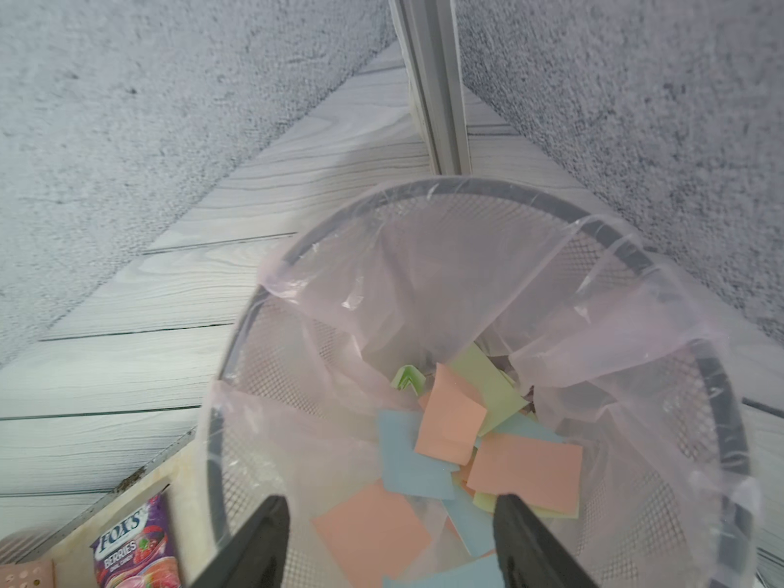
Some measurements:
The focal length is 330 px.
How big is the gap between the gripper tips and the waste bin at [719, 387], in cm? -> 12.6 centimeters
